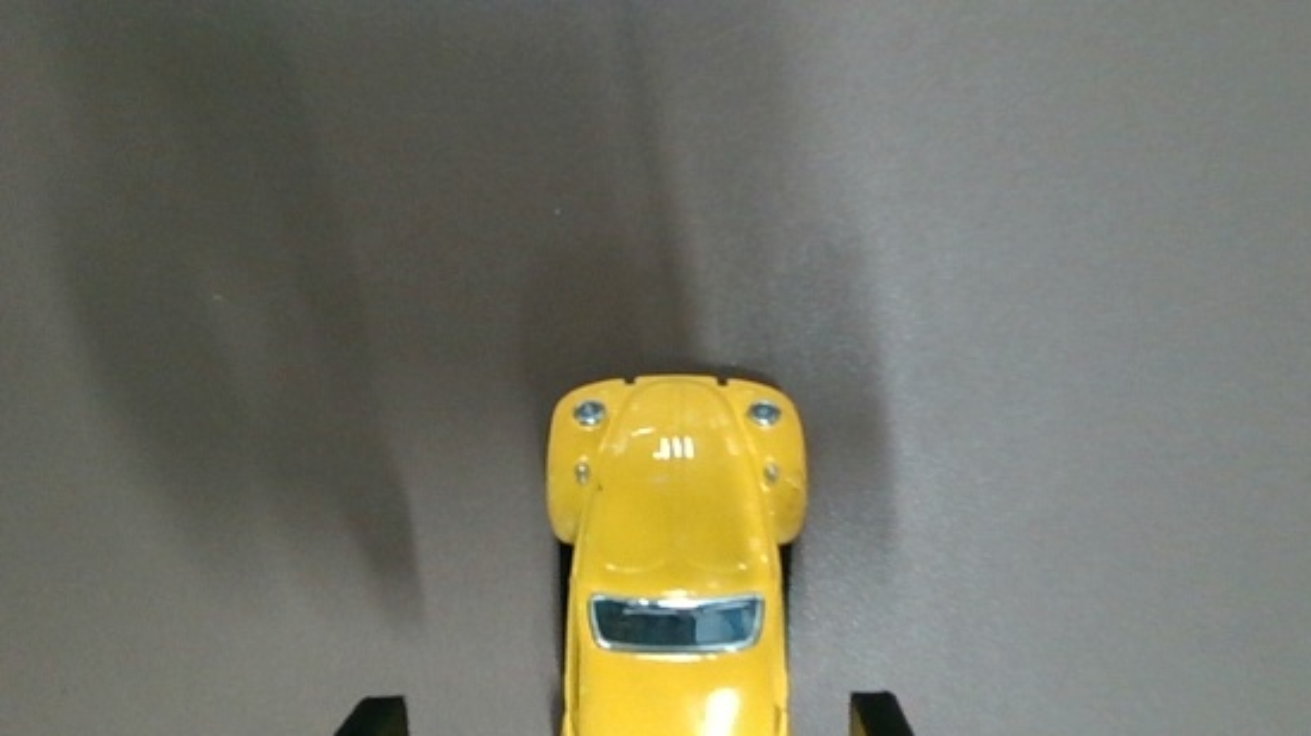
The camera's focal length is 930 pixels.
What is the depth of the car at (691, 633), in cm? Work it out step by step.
Real size ≈ 3.6 cm
Opposite edges: (566, 633), (785, 633)
Apparent size = 785 − 566 = 219 px
Depth = focal length × real size / apparent size = 930 × 3.6 / 219 = 15.3 cm
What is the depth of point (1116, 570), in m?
0.186
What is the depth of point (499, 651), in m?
0.186
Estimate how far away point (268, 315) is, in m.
0.170
